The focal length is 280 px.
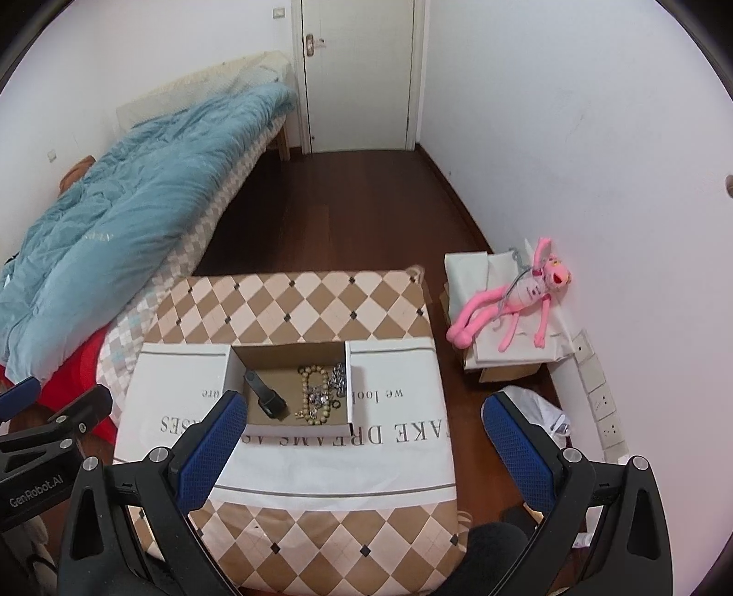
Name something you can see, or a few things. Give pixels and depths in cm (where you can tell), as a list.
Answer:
- pink plush toy (518, 294): 78.9 cm
- silver chain (339, 375)
- checked table (301, 299): 53.3 cm
- open cardboard box (238, 362): 39.9 cm
- white door (357, 73): 162.8 cm
- beaded bracelet (314, 391)

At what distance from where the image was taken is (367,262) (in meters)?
1.272

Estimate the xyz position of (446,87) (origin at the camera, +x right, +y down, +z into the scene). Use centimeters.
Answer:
(49.1, -130.2, 135.2)

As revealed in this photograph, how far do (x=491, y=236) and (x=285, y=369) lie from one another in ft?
3.660

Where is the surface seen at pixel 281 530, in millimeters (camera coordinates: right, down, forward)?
(-114, 309, 273)

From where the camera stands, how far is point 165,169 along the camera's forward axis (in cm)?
63.3

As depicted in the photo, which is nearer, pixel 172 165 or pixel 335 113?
pixel 172 165

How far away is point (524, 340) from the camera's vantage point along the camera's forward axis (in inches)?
30.02

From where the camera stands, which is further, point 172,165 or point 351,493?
point 172,165

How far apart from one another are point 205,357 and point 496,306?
801 millimetres

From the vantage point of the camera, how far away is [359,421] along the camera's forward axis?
0.385 m

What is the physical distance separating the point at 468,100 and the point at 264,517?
1704mm

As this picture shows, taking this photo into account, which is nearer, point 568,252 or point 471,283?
point 568,252

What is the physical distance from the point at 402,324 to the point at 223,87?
2.122 meters

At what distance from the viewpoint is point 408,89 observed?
69.02 inches

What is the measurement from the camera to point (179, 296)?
21.11 inches

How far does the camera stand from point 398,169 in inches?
75.76

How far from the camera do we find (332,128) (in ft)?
6.501
